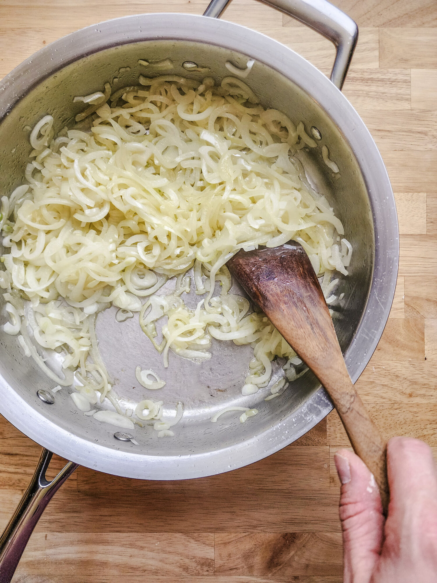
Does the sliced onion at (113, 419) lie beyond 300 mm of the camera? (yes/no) yes
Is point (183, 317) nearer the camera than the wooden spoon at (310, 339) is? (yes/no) no
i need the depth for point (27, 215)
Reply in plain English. Looks like 397 mm.
